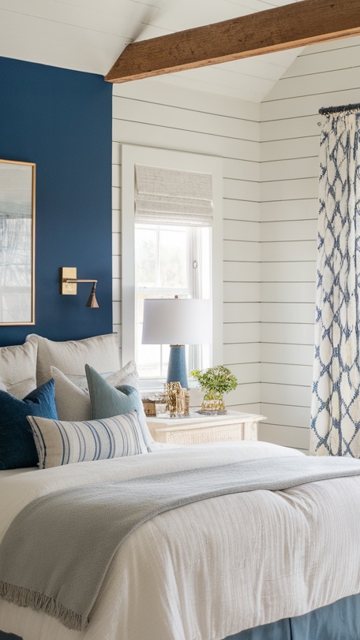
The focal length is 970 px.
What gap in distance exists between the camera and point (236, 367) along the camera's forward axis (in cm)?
630

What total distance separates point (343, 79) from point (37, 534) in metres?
3.76

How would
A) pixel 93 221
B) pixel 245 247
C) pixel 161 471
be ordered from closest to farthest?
pixel 161 471 < pixel 93 221 < pixel 245 247

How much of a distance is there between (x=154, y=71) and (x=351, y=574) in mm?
2772

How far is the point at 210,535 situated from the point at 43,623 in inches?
23.8

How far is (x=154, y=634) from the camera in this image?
2927mm

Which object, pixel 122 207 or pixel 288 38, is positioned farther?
pixel 122 207

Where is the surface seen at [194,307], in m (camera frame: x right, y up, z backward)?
(0.08, 0.07, -5.36)

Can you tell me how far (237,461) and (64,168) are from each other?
6.74 feet

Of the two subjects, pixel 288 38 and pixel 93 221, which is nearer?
pixel 288 38

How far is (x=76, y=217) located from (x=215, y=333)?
4.34ft

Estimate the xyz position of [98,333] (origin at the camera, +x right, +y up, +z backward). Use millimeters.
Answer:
(-454, -72, -5378)

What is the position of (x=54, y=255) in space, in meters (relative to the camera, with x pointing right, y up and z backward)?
(-0.67, 0.34, -5.16)

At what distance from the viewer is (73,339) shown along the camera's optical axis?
526 centimetres

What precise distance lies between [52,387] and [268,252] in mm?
2487

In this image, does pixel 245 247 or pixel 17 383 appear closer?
pixel 17 383

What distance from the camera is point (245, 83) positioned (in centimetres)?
618

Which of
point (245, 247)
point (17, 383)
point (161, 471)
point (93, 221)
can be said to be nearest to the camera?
point (161, 471)

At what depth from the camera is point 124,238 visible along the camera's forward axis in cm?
552

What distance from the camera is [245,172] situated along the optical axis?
6366 millimetres

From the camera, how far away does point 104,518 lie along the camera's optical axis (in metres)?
3.13

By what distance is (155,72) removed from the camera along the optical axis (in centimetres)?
509

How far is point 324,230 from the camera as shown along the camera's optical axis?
5836 millimetres
